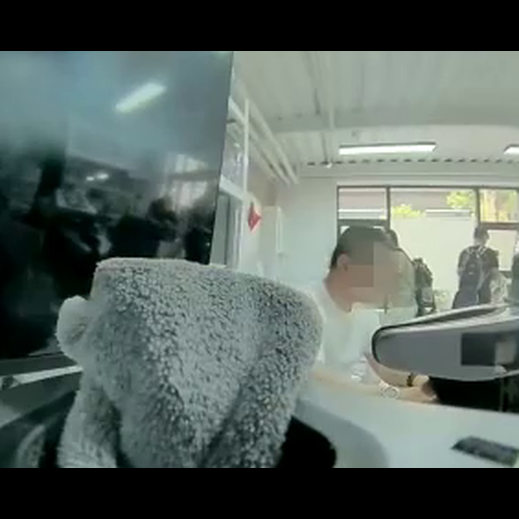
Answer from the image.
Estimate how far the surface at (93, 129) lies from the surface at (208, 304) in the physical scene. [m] 0.184 m
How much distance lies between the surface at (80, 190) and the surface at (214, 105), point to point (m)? 0.201 m
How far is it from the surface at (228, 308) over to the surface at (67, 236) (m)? 0.162 m
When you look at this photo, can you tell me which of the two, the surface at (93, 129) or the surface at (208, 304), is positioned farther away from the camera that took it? the surface at (93, 129)
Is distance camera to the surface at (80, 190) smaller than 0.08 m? no
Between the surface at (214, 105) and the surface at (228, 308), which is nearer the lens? the surface at (228, 308)
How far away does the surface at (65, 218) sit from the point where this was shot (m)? 0.167 m
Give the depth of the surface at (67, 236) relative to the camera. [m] 0.171 m
